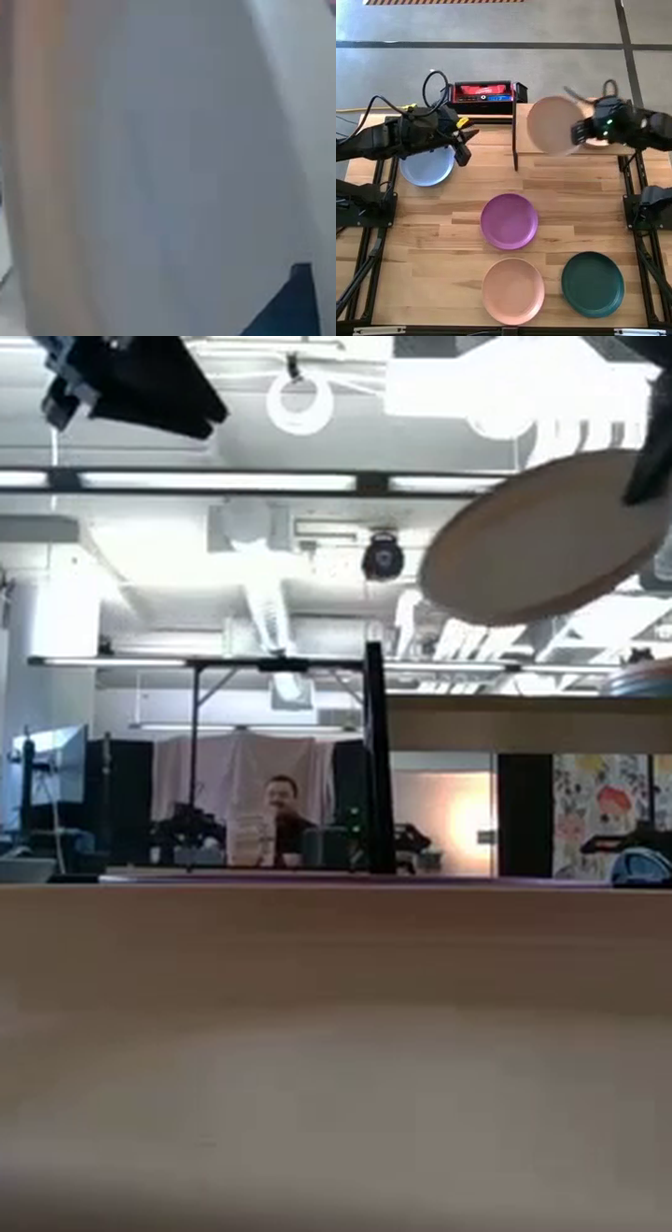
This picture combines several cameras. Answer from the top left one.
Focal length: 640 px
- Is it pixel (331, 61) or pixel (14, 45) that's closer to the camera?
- pixel (331, 61)
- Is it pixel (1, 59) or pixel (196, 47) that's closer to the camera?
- pixel (196, 47)
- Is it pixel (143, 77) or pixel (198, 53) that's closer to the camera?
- pixel (198, 53)
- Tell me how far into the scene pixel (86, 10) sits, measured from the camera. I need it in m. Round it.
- around 0.20 m
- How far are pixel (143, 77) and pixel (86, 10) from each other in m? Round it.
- around 0.03 m
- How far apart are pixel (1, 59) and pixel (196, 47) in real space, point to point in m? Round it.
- around 0.09 m
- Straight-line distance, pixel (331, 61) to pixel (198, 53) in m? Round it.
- around 0.07 m
